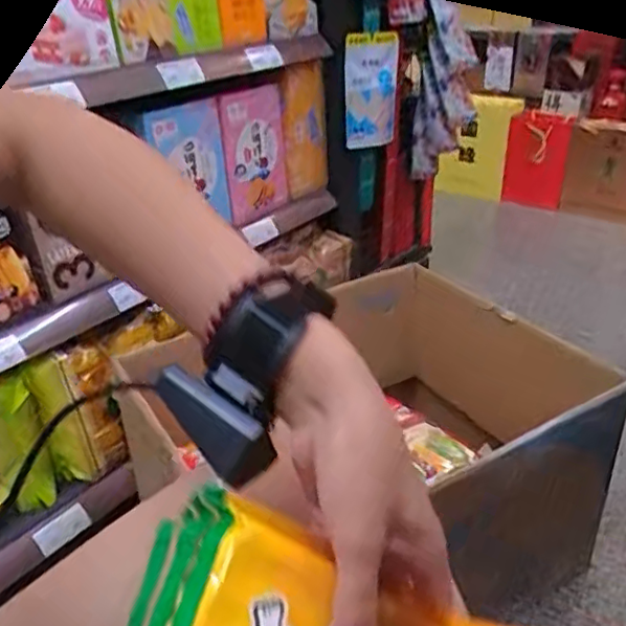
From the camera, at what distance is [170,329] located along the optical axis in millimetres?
989

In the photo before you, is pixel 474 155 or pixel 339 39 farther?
pixel 474 155

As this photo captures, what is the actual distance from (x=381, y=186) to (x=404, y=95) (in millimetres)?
223

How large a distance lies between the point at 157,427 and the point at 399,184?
1.022 m

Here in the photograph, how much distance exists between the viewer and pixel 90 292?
933mm

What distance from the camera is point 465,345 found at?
1292 mm

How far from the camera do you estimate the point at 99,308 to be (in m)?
0.942

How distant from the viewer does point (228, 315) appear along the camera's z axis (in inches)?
12.34

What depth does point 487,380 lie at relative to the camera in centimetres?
130.2

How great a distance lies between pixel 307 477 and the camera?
30.5 centimetres

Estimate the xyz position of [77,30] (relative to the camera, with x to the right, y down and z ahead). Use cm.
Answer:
(-29.3, -35.2, 80.3)

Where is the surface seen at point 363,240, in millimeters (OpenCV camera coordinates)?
(114, -164, 1450)

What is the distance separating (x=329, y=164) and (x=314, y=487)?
3.507 ft

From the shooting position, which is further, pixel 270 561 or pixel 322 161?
pixel 322 161

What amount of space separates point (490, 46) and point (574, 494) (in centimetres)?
151.8

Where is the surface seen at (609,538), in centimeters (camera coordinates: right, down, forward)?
(47.0, 35.7, 102.0)

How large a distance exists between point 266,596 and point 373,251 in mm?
1254

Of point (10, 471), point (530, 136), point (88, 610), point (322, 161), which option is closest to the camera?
point (88, 610)

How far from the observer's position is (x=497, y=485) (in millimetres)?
885

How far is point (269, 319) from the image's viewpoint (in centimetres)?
30.5

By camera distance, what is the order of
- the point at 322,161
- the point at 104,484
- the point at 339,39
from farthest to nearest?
the point at 322,161 → the point at 339,39 → the point at 104,484

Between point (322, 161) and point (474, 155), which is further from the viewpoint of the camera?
point (474, 155)

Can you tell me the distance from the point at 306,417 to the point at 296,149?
3.233ft
